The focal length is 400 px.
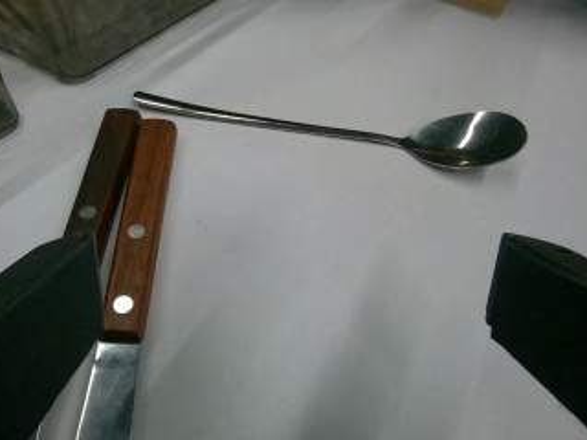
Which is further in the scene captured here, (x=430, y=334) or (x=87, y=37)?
(x=87, y=37)

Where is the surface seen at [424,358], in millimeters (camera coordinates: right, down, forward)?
(44, 46, 137)

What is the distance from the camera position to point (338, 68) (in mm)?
240

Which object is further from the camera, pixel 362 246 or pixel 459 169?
pixel 459 169

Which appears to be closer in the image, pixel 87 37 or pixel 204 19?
pixel 87 37

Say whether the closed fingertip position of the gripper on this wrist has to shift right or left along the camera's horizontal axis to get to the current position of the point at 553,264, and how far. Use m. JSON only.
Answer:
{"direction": "right", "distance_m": 0.046}

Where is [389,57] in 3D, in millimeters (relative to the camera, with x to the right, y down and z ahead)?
(61, -103, 259)

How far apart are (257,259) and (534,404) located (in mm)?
102

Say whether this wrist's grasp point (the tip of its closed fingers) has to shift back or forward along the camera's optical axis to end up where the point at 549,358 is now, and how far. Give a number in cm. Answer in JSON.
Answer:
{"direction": "back", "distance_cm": 3.9}

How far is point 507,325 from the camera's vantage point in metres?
0.08

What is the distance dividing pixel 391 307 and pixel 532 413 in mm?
53

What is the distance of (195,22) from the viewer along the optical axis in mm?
248

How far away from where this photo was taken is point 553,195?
20.1cm

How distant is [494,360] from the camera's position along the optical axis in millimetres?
141

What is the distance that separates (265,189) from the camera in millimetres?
171

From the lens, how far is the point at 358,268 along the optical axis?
0.15 metres

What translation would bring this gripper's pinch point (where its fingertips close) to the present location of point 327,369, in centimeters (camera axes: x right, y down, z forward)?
(1.1, 4.0, 1.4)

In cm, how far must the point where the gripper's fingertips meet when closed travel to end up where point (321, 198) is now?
6.3

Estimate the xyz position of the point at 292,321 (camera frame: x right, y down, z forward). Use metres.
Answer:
(-0.001, 0.035, 0.136)

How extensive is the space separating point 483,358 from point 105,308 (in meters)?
0.13

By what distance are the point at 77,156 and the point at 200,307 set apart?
0.09 metres

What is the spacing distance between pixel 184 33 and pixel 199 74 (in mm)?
44

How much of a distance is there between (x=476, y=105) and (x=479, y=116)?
0.05 m

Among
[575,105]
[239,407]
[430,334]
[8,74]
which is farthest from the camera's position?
[575,105]

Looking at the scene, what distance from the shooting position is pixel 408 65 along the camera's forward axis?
10.08 inches

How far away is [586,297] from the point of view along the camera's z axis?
6.7 centimetres

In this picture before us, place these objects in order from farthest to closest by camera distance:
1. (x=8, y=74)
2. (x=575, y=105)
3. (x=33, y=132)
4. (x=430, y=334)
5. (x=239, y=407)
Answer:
1. (x=575, y=105)
2. (x=8, y=74)
3. (x=33, y=132)
4. (x=430, y=334)
5. (x=239, y=407)
